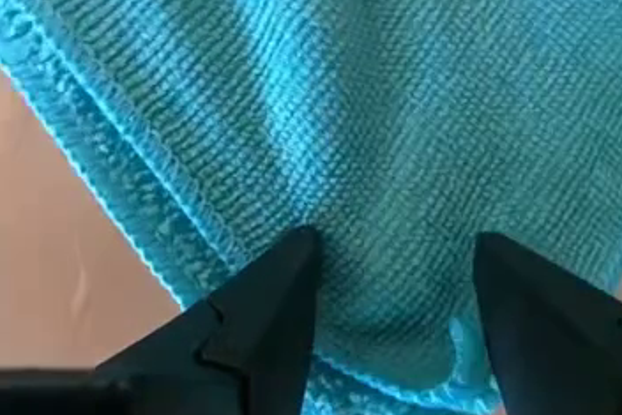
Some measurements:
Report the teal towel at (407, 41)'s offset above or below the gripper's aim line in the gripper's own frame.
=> 0.039 metres up.
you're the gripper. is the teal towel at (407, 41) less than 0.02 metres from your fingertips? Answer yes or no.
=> No.
